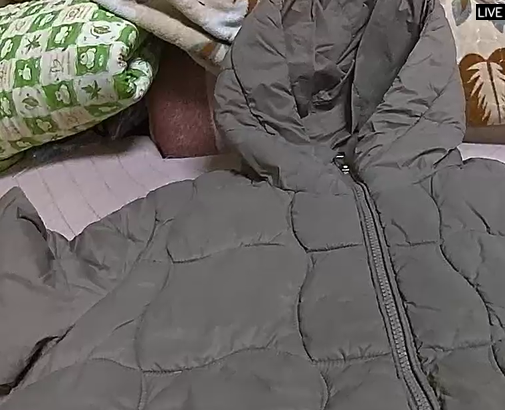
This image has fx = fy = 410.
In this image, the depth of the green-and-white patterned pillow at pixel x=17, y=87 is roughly 45 centimeters.
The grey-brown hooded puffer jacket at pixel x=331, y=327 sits 22 centimeters from the camera.
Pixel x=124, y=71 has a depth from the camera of 45 centimeters.
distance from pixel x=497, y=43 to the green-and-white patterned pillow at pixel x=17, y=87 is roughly 62 centimeters
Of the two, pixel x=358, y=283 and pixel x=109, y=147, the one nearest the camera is pixel x=358, y=283.
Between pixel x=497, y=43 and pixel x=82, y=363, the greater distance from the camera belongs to pixel x=497, y=43.
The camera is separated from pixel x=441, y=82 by 40 centimeters.
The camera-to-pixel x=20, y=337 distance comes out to 23 centimeters.
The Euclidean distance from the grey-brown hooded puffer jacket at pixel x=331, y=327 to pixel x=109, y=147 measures 47 centimeters.
